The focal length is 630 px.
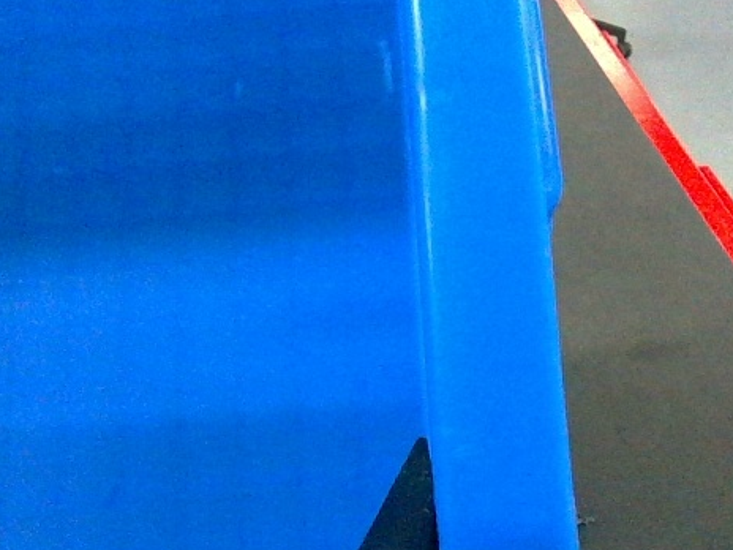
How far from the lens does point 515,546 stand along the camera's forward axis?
0.068m

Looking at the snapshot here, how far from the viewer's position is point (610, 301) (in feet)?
1.522

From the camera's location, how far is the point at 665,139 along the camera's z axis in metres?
0.617

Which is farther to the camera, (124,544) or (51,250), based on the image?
(51,250)

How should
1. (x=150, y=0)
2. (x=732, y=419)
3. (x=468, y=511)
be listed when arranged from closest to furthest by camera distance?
1. (x=468, y=511)
2. (x=150, y=0)
3. (x=732, y=419)

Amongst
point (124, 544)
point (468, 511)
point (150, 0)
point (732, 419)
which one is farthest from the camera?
point (732, 419)

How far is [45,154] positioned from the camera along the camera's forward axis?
10.98 inches

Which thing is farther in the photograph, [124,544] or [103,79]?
[103,79]

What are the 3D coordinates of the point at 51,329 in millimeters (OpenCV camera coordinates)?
(-123, 22, 258)

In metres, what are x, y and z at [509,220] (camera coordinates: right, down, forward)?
(0.017, -0.006, 0.074)

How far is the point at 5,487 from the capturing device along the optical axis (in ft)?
0.796

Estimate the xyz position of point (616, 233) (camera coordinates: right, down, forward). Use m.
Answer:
(0.210, -0.035, 0.515)

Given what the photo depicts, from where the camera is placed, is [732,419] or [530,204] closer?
[530,204]

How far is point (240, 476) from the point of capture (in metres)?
0.233

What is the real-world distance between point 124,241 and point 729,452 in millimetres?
373

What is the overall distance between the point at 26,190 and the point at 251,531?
0.170 meters

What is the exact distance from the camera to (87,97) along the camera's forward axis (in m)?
0.273

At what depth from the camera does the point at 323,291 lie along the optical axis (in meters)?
0.250

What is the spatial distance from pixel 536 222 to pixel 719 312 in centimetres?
45.2

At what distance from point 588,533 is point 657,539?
0.326m

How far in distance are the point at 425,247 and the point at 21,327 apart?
0.769 ft

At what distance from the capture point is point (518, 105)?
3.05 inches

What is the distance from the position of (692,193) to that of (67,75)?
1.740ft
